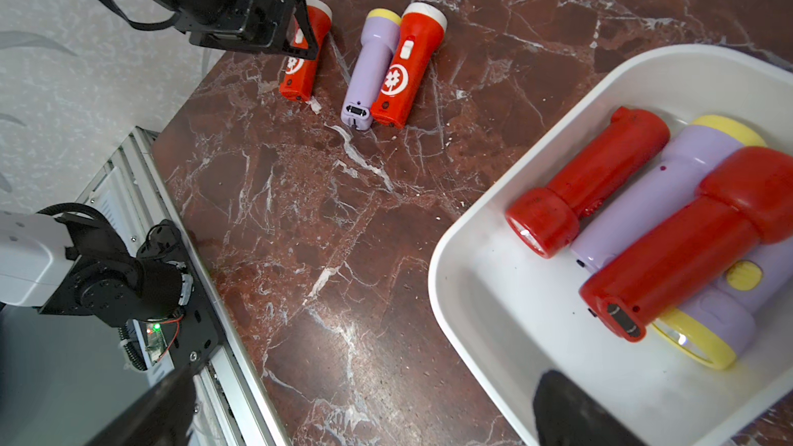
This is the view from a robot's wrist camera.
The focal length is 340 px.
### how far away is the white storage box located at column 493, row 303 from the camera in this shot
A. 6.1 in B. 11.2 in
B

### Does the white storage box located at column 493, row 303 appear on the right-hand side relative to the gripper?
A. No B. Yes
B

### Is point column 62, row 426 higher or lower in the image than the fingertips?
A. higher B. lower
B

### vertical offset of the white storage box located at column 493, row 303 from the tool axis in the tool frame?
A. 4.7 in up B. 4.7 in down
B

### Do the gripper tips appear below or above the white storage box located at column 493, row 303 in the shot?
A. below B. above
A

